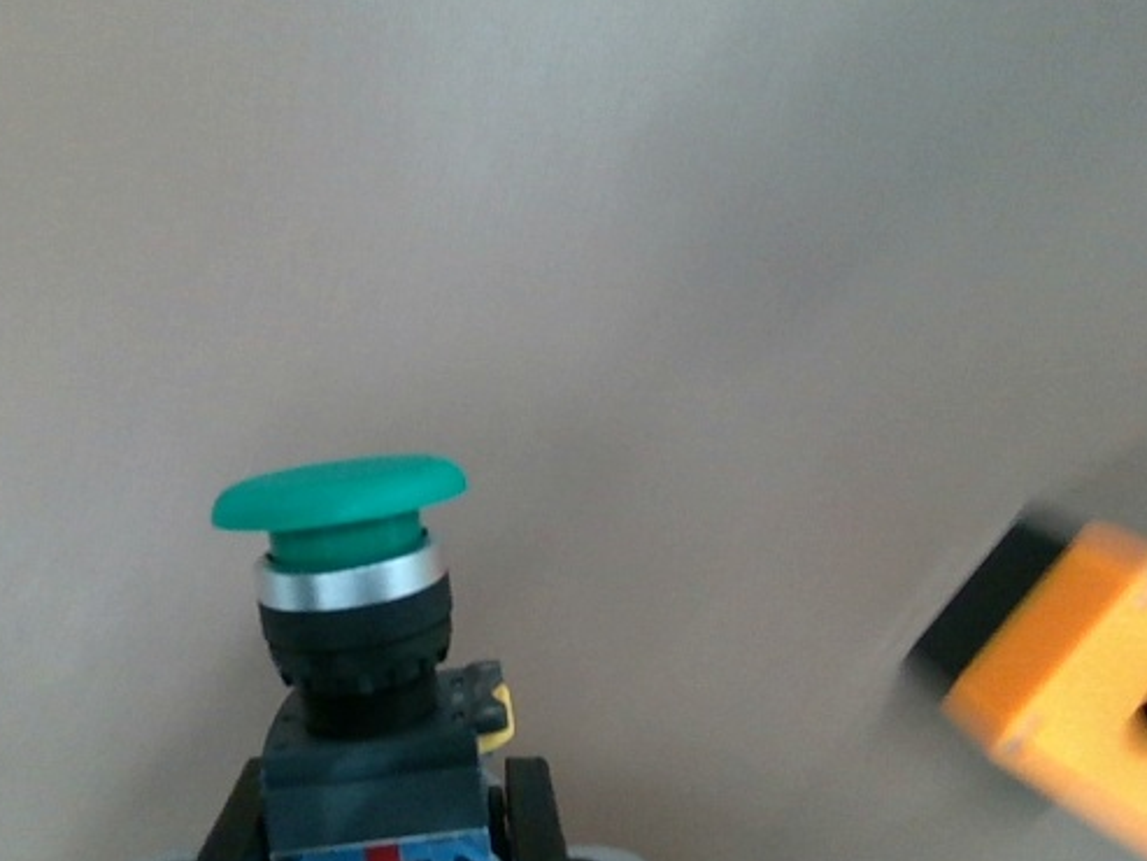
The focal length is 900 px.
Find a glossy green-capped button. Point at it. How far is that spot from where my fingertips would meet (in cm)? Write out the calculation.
Where the fingertips would meet: at (395, 804), depth ≈ 16.4 cm
Glossy green-capped button: at (338, 513), depth ≈ 13.5 cm
Ahead = object depth - fingertip depth = 13.5 - 16.4 = -2.9 cm
Right of the fingertips ≈ -0.7 cm
Down from the fingertips ≈ -5.4 cm
Total distance = sqrt(ahead^2 + right^2 + down^2) = sqrt((-2.9)^2 + (-0.7)^2 + (-5.4)^2) = 6.2 cm
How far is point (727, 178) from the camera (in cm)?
30.5
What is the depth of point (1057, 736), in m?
0.28
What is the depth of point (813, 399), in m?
0.32
